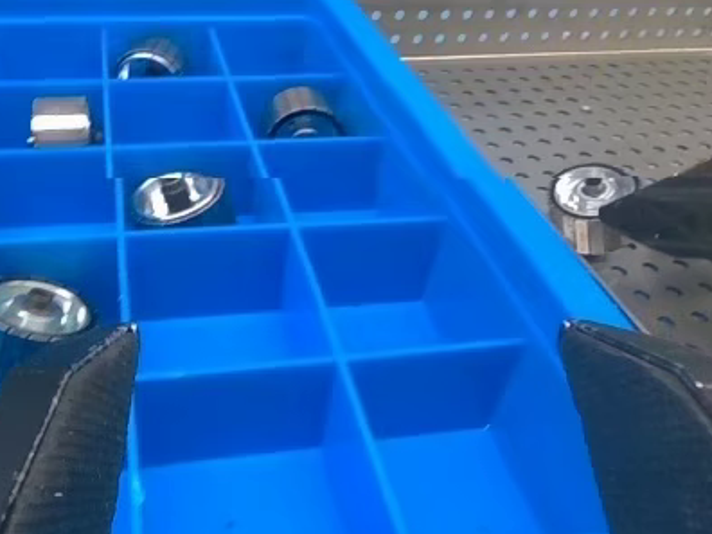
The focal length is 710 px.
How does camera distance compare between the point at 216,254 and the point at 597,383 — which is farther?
the point at 216,254

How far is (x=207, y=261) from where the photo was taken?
0.214 metres

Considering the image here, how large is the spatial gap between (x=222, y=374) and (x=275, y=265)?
0.060 metres

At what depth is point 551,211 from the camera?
307mm

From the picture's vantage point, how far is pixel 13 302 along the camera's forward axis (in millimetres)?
183

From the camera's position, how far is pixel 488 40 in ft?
1.513

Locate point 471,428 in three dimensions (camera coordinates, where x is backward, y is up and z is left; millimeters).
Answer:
(-206, -47, -33)

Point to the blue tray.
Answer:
(419, 515)

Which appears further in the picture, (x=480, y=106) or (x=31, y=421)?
(x=480, y=106)

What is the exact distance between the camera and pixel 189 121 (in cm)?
29.8

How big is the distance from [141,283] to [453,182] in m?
0.101

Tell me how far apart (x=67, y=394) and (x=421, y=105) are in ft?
0.676

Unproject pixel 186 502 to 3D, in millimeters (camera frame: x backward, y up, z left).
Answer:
(-175, -60, 43)

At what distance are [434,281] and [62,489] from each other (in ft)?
0.579

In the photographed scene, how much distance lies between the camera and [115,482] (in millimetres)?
89

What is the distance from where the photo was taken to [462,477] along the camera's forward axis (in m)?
0.194

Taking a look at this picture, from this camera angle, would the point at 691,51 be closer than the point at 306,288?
No

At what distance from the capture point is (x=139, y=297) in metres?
0.214
